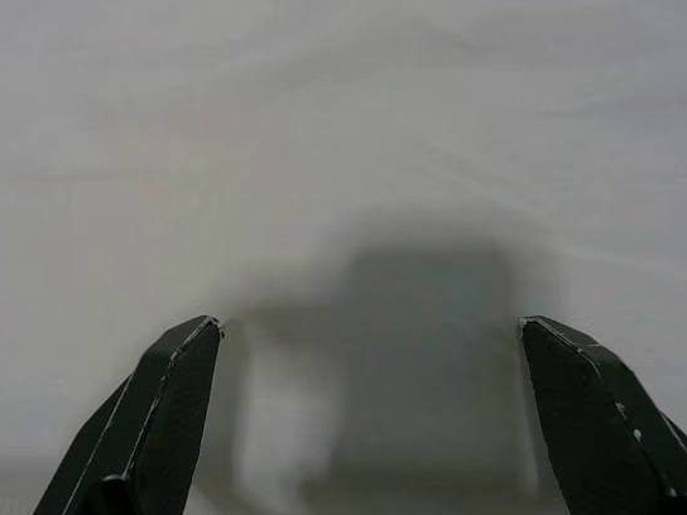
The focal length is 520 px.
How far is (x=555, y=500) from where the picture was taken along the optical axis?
98 mm

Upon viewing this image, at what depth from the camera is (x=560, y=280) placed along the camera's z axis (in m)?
0.117

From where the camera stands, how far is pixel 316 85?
0.142 meters

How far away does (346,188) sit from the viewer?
13.0cm

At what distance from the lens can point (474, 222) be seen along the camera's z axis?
0.405 ft

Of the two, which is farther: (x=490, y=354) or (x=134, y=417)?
(x=490, y=354)

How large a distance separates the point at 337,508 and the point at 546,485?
0.139 feet

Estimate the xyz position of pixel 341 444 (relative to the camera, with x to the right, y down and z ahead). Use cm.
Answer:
(-0.1, 4.0, 10.9)

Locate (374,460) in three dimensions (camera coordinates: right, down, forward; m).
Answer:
(0.006, 0.043, 0.108)

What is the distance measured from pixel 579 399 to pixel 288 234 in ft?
0.241

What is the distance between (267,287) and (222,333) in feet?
0.049

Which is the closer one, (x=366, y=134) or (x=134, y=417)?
(x=134, y=417)

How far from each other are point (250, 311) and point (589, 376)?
0.241ft

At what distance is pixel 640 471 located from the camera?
0.069 meters

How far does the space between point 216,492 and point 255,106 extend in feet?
0.324

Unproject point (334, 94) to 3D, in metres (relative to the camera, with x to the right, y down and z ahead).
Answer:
(-0.003, -0.045, 0.141)

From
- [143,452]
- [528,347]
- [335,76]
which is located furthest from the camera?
[335,76]

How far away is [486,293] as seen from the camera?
118mm

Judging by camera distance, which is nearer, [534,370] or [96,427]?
[96,427]

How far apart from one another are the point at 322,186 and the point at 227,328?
0.140ft

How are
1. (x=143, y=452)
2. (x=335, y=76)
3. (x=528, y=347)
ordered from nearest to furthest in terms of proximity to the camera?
(x=143, y=452), (x=528, y=347), (x=335, y=76)

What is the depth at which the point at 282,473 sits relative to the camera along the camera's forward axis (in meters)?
0.109

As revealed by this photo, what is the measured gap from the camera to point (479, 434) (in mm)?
107
